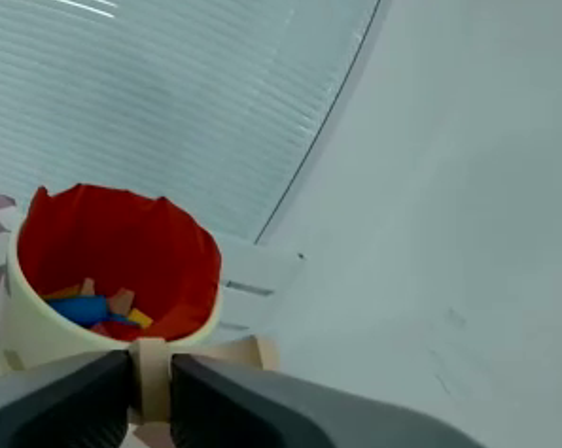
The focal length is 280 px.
What is the distance between the camera and the spot at (379, 123)? In millimeters, please. Tell me briefly.
649 millimetres or so.

Tell me the distance between the spot at (379, 123) and the bucket at pixel (29, 320). In millimeters, please. Tell me briefly.
Around 700 millimetres.

How far apart are the spot at (371, 101) and the spot at (246, 169) in real space, point to point? In millimeters, please. Tell me briefly.
~306 millimetres

distance camera the spot at (246, 169)
In millimeters, please. Tell me briefly.
Approximately 622 millimetres.

Quick sanity check: the bucket at pixel (29, 320) more than 300 millimetres out from the camera? True or false?
false

Estimate the distance between the camera and the spot at (44, 356). In millimeters, please. Tell me briefly.
Approximately 120 millimetres.

Along the viewing direction, how far away is the spot at (233, 61)? In millimeters, please. Tell me briefly.
Approximately 517 millimetres.

